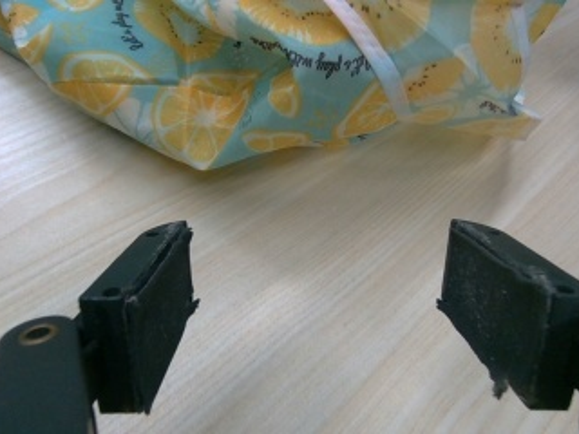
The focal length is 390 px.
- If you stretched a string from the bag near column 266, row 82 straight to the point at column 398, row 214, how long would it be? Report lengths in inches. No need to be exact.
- 4 inches
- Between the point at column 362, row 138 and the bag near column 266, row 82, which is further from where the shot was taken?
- The point at column 362, row 138
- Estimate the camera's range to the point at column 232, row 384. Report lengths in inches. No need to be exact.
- 6 inches
